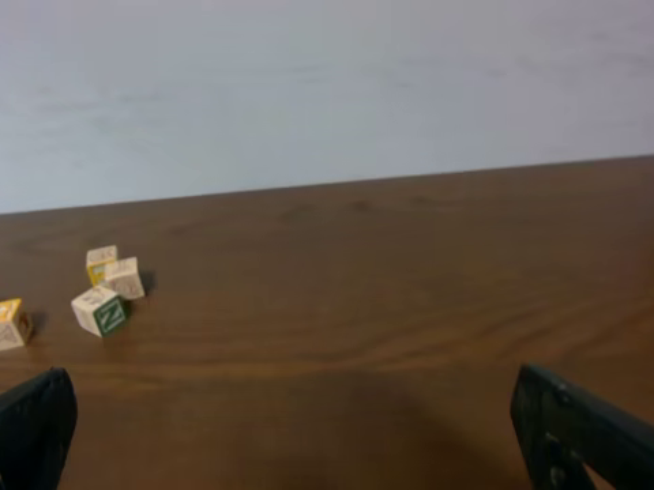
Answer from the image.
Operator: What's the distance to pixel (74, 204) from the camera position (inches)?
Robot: 23.2 inches
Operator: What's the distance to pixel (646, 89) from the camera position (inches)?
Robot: 24.0 inches
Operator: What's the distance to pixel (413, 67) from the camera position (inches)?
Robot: 21.8 inches
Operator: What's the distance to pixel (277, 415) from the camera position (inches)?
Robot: 11.6 inches
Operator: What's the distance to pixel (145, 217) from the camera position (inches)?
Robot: 21.9 inches
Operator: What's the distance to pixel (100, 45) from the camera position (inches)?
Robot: 19.5 inches
